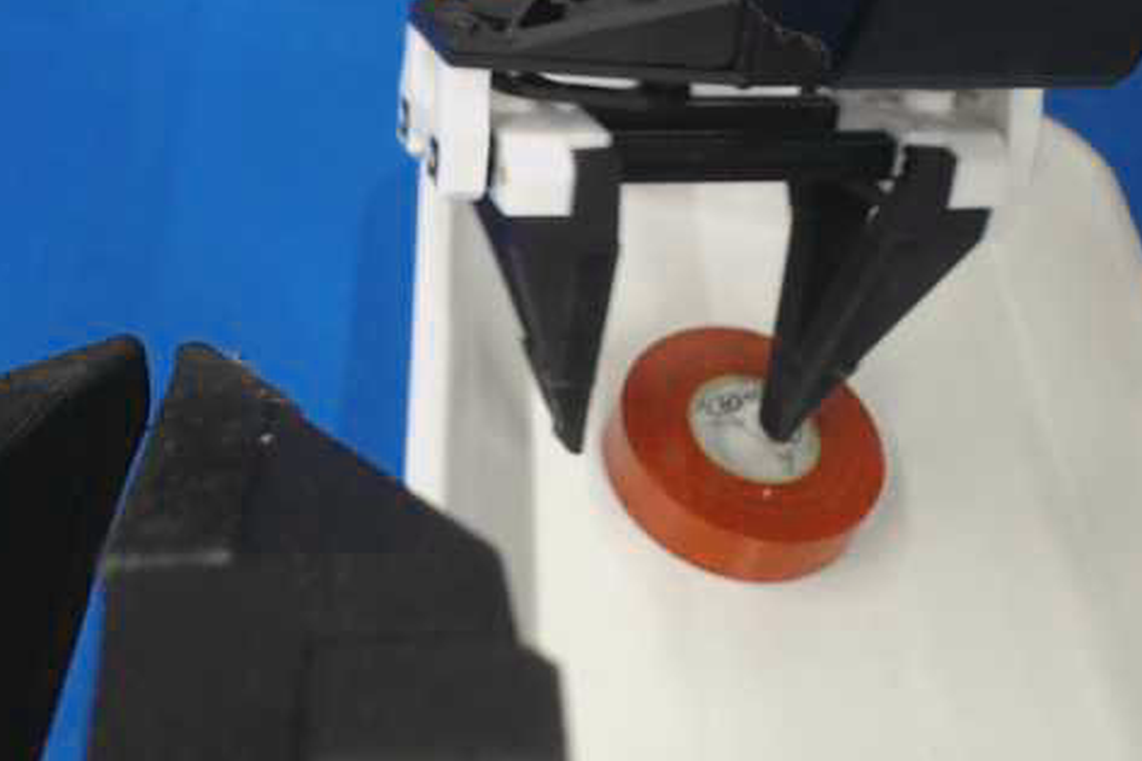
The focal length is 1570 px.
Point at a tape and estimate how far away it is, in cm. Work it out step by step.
Location: (742, 506)
Edge pixels: (623, 386), (853, 528)
Apparent size = sqrt((853 - 623)**2 + (528 - 386)**2) = 270 px
Real size ~ 6.7 cm
Distance from the camera = focal length * real size / apparent size = 1570 * 6.7 / 270 = 39.0 cm
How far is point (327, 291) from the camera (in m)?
0.440
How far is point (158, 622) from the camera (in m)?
0.066
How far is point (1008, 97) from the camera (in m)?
0.328
